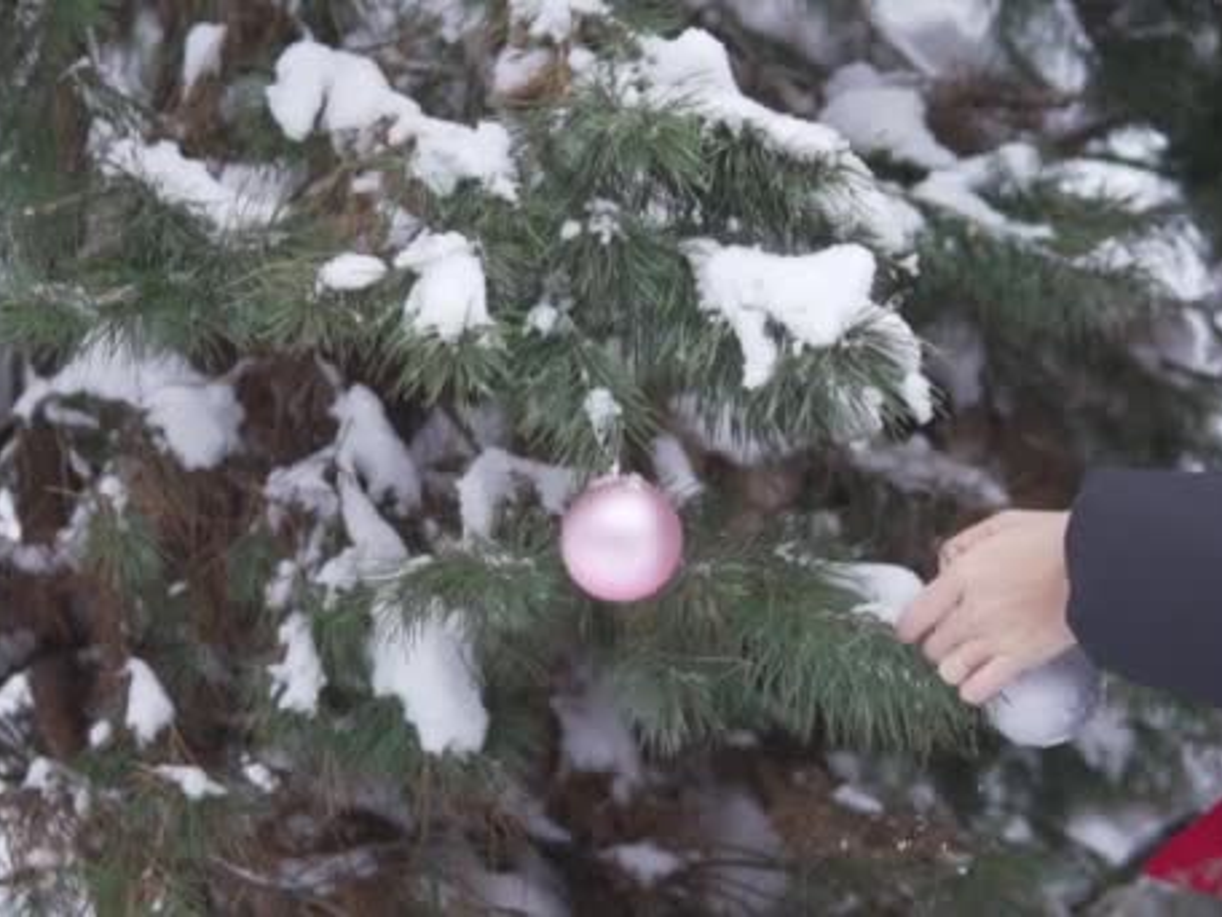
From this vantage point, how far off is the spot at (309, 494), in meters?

2.161 meters

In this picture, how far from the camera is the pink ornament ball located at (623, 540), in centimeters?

169.2 centimeters

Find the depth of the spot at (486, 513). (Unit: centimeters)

198.7 centimeters

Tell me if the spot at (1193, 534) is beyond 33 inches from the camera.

Yes

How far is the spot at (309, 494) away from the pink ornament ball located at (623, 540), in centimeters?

52.7 centimeters

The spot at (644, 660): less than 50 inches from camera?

No

